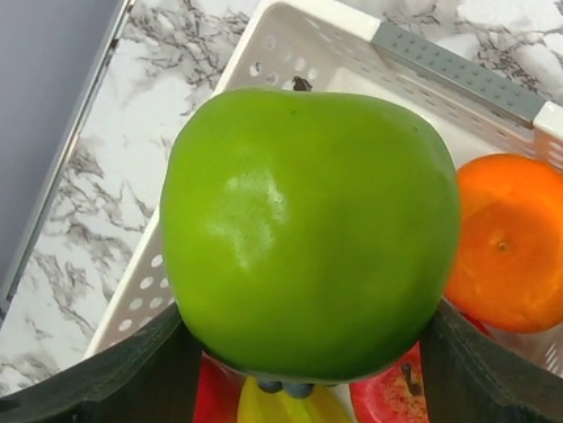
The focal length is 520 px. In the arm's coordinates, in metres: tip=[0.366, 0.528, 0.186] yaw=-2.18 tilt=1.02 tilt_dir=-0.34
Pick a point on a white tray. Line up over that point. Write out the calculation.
White tray: pixel (463, 72)
Where the gripper would land: (314, 307)
Gap right in the picture ≈ 0.033 m
Gap up in the picture ≈ 0.093 m
Picture right, in the arm's axes = (cos(yaw), sin(yaw)) = (cos(-2.18), sin(-2.18)) = (-0.572, -0.820)
Picture up, in the arm's axes = (-sin(yaw), cos(yaw)) = (0.820, -0.572)
Move = gap right × picture right + gap up × picture up = 0.033 × (-0.572, -0.820) + 0.093 × (0.820, -0.572) = (0.057, -0.080) m
New position = tip + move = (0.366, 0.528) + (0.057, -0.080) = (0.423, 0.448) m
Distance to move = √(0.057² + (-0.080)²) = 0.098 m
Lined up before the move (within 0.02 m)? 0.098 ≥ 0.02, so no
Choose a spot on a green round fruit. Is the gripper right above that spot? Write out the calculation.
Green round fruit: pixel (306, 230)
Where the gripper would land: (314, 307)
Gap right in the picture ≈ 0.023 m
Gap up in the picture ≈ 0.016 m
Picture right, in the arm's axes = (cos(yaw), sin(yaw)) = (cos(-2.18), sin(-2.18)) = (-0.572, -0.820)
Picture up, in the arm's axes = (-sin(yaw), cos(yaw)) = (0.820, -0.572)
Move = gap right × picture right + gap up × picture up = 0.023 × (-0.572, -0.820) + 0.016 × (0.820, -0.572) = (0.000, -0.028) m
New position = tip + move = (0.366, 0.528) + (0.000, -0.028) = (0.366, 0.500) m
Distance to move = √(0.000² + (-0.028)²) = 0.028 m
Lined up (within 0.02 m)? 0.028 ≥ 0.02, so no
